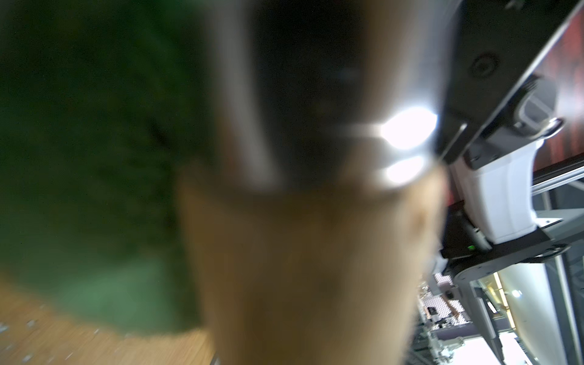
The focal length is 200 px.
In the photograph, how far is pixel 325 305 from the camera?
0.062m

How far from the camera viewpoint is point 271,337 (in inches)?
2.54

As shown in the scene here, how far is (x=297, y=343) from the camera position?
0.063 m

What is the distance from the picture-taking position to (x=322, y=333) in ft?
0.207

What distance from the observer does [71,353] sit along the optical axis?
18.7 cm

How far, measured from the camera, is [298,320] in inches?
2.47
